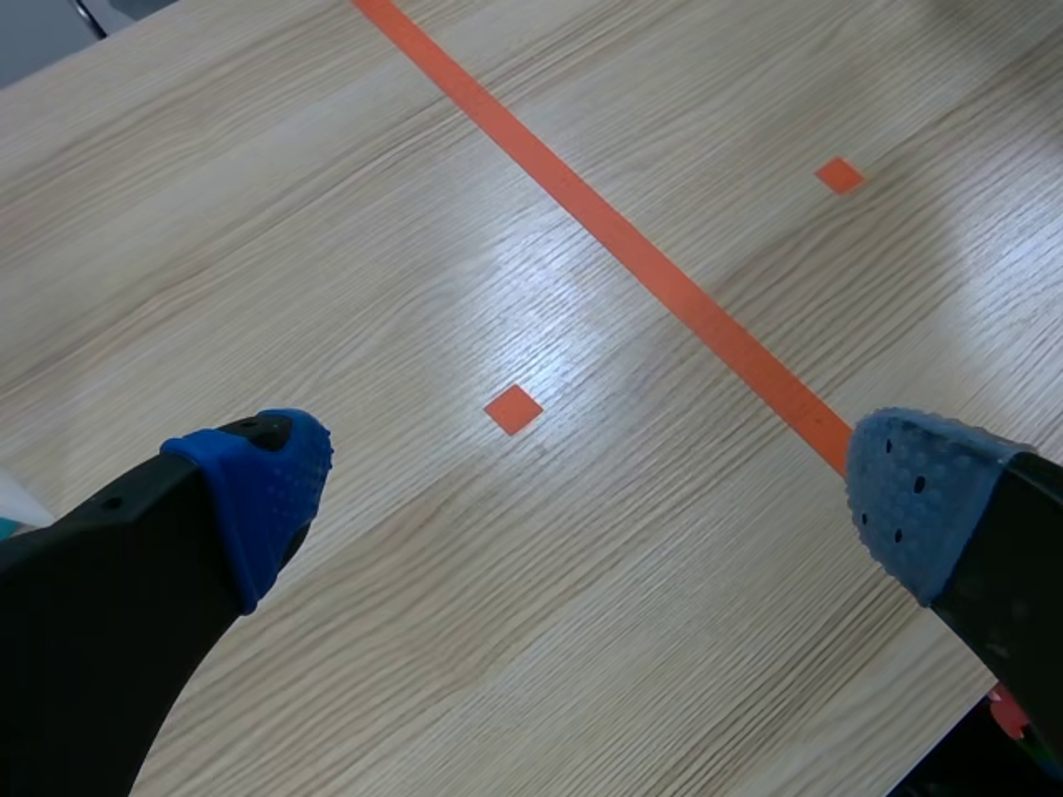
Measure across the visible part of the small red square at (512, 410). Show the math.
True span ~ 1.9 cm
Opposite edges: (499, 424), (527, 396)
Apparent span = sqrt((527 - 499)**2 + (424 - 396)**2) = 40 px
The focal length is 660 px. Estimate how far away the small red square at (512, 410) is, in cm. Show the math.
Depth = focal length * true span / apparent span = 660 * 1.9 / 40 = 31.4 cm
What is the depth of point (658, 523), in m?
0.281
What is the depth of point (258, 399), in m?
0.319
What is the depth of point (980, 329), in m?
0.306
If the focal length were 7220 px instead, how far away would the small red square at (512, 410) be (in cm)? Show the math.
Depth = focal length * true span / apparent span = 7220 * 1.9 / 40 = 342.9 cm
